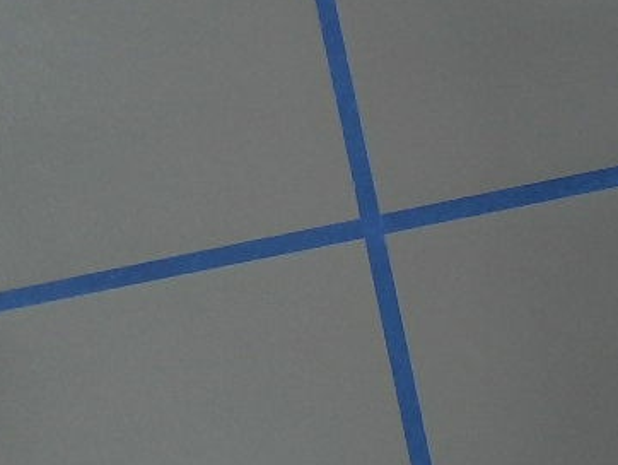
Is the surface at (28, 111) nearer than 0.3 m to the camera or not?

No

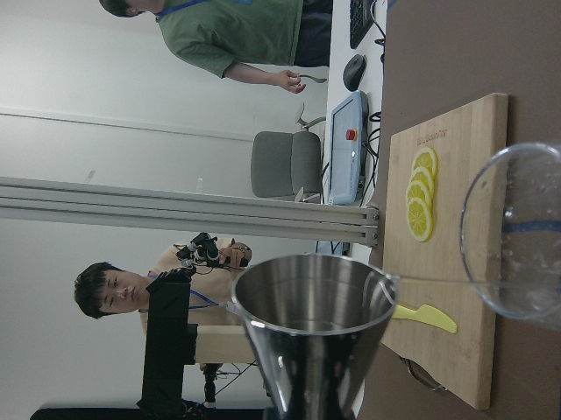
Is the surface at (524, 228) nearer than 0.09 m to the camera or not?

No

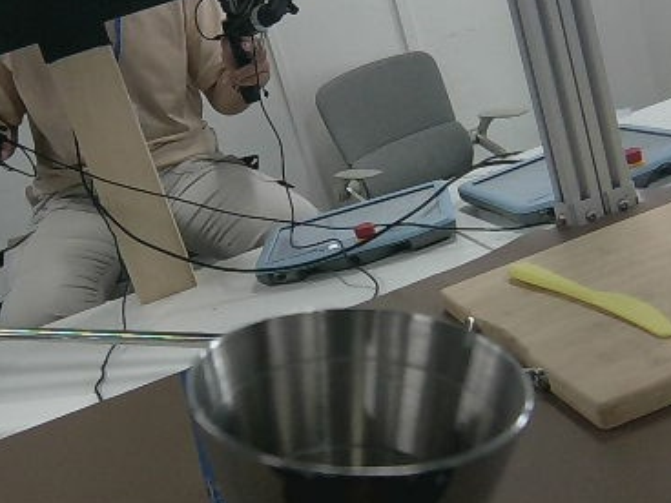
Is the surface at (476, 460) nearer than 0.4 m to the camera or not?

Yes

